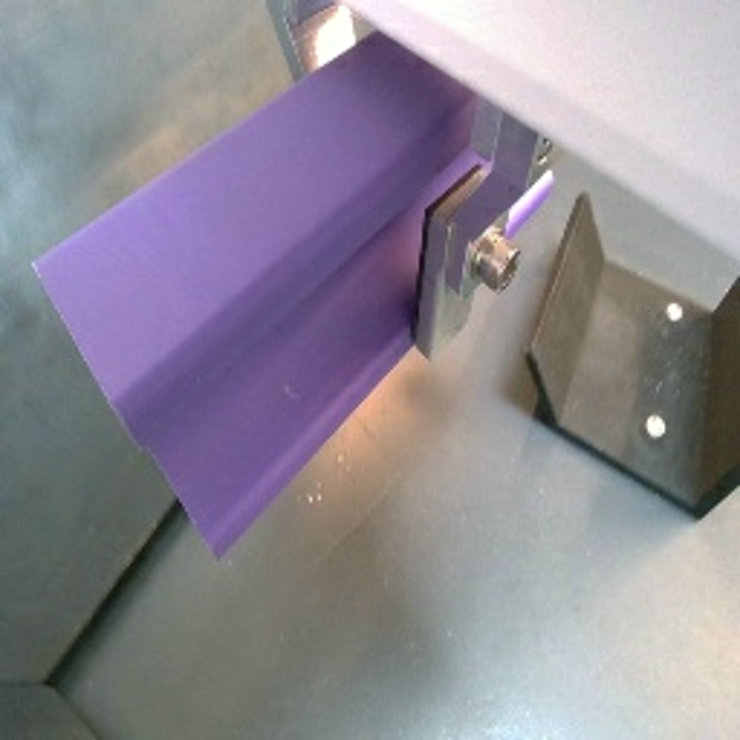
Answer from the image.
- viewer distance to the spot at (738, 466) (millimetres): 203
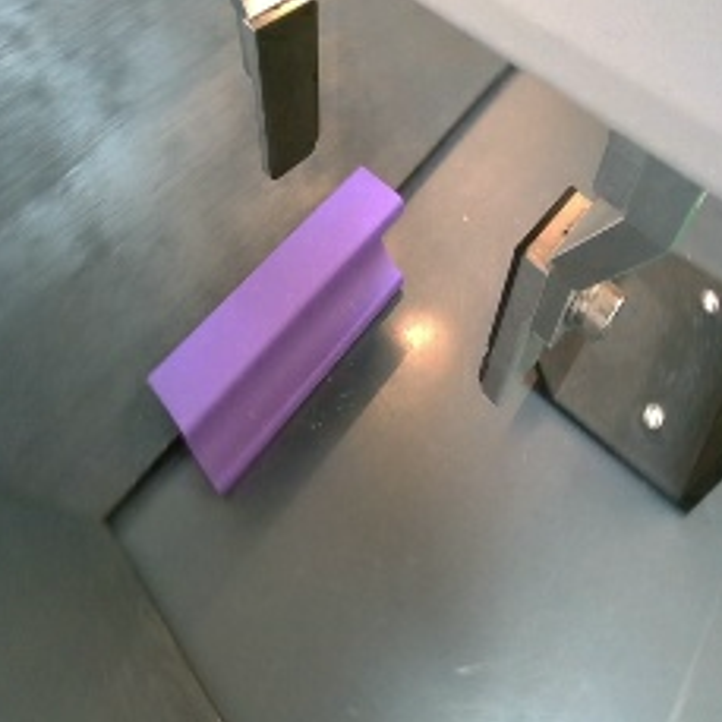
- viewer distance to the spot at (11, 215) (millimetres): 242
